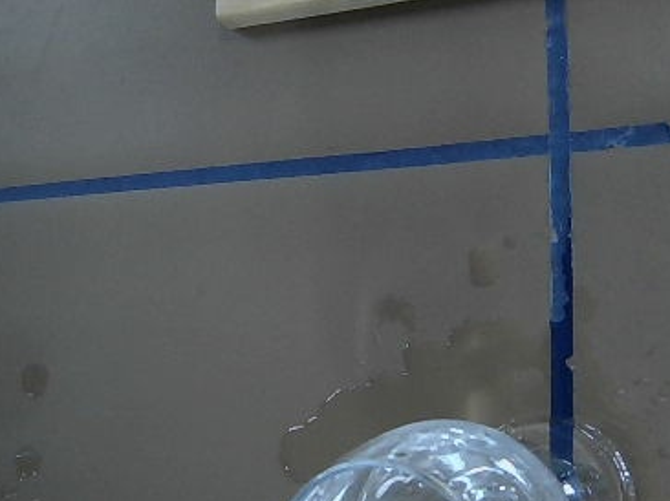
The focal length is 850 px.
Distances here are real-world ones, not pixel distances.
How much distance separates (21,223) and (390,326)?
0.870ft

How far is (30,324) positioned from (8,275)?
0.128 ft

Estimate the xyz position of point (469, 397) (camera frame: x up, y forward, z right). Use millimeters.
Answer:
(-70, 401, 64)

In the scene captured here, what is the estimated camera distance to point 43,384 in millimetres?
517

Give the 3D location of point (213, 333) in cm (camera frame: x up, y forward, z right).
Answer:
(-4.6, 46.9, -6.7)

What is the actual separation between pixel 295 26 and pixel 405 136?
0.319 ft

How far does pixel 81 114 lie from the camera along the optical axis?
537 mm

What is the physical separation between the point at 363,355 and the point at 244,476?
3.66 inches

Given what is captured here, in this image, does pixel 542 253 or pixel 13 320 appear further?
pixel 13 320

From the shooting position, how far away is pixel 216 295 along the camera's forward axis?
472mm

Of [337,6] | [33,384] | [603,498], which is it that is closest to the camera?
[603,498]

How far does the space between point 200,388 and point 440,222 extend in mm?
163

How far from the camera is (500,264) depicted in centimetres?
40.5

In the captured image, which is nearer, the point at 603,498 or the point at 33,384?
the point at 603,498

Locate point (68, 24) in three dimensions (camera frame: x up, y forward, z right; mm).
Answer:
(147, 554, -173)

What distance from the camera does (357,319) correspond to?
1.418 feet

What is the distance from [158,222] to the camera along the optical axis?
0.497 metres

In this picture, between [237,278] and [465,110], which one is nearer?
[465,110]

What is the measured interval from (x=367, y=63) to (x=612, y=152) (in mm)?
139

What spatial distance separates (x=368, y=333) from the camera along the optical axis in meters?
0.429

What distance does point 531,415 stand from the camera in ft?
1.271

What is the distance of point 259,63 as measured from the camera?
483 mm

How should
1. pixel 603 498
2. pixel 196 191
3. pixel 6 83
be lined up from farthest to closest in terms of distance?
pixel 6 83 > pixel 196 191 > pixel 603 498
